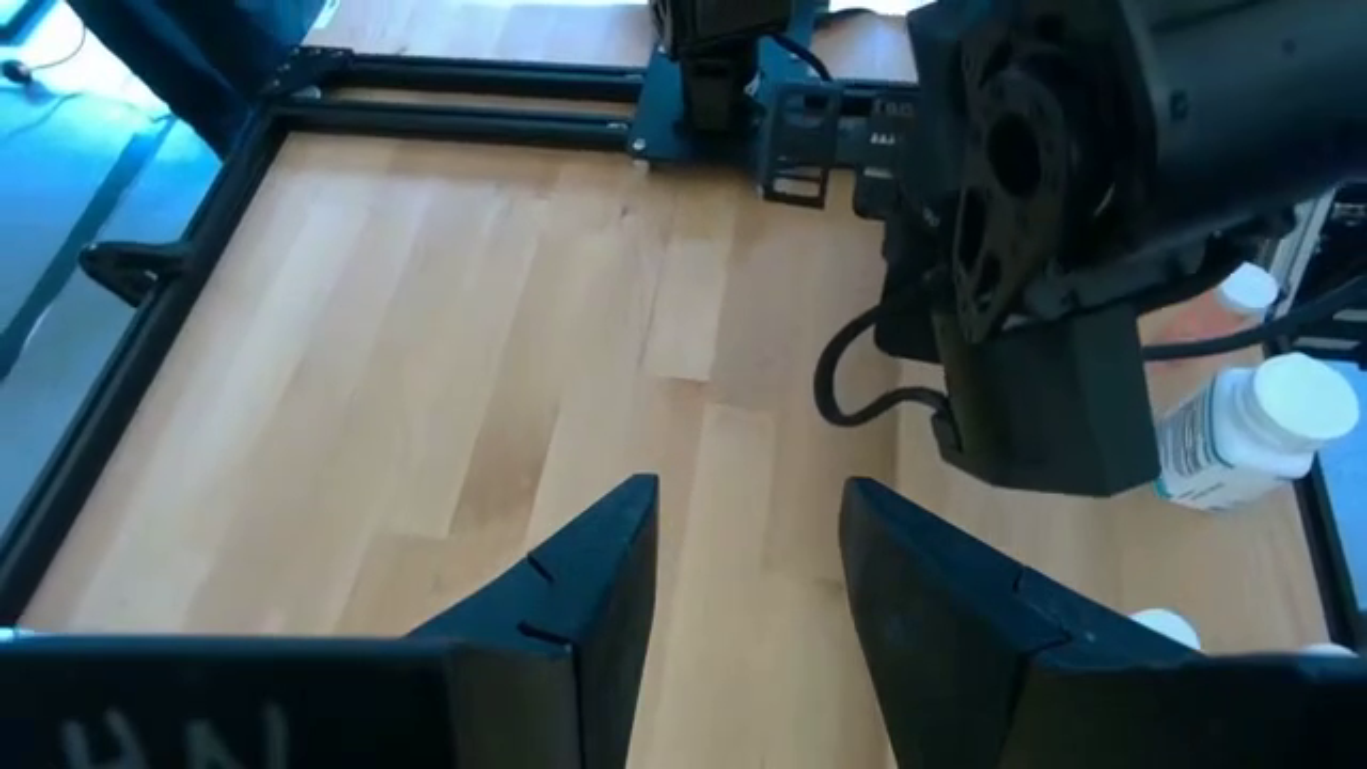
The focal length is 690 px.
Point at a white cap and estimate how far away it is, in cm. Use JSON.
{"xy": [1246, 295], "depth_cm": 33.4}
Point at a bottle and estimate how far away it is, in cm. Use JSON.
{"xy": [1246, 430], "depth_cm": 29.6}
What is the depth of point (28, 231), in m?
1.66
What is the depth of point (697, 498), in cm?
41.0
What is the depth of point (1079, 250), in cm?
16.1
